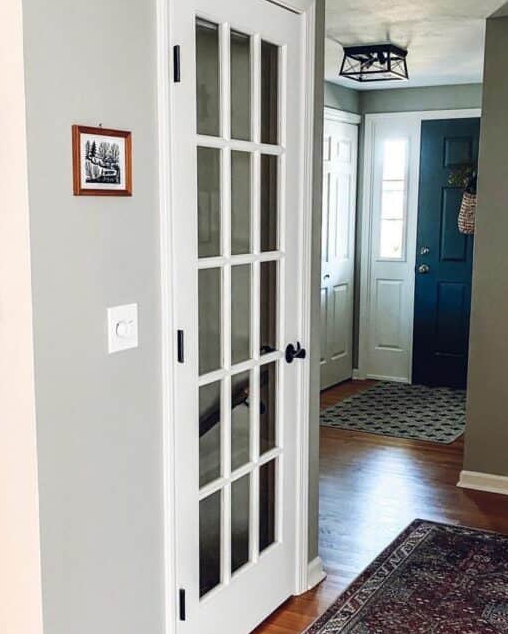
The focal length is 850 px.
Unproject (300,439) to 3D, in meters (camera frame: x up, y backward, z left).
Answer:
(-0.44, -3.06, -0.17)

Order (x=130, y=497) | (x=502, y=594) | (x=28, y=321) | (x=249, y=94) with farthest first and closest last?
(x=502, y=594) > (x=249, y=94) > (x=130, y=497) > (x=28, y=321)

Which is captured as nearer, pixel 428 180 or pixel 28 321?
pixel 28 321

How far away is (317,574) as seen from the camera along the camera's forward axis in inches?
128

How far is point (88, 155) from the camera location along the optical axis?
6.43 ft

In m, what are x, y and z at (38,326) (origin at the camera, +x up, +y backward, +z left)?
(-0.02, -1.87, 0.47)

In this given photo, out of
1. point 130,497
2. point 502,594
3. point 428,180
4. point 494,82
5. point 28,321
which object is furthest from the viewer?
point 428,180

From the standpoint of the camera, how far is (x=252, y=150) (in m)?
2.68

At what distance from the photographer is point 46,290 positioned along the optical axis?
1883 mm

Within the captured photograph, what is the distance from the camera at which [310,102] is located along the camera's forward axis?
2970mm

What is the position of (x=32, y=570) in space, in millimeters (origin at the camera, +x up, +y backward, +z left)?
(-575, -1922, 502)

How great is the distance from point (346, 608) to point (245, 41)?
1964 mm

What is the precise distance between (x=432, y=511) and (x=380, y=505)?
25cm

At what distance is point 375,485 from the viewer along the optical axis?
14.5ft

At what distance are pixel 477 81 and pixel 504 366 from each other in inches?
113

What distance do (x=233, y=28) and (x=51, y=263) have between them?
3.42 ft

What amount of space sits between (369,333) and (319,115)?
14.0 feet

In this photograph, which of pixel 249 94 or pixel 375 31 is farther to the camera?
pixel 375 31

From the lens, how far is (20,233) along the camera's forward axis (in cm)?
184

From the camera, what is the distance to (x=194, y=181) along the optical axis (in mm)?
2380

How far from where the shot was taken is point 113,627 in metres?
2.15

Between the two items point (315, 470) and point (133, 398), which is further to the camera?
point (315, 470)

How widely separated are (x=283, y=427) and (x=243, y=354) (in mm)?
379
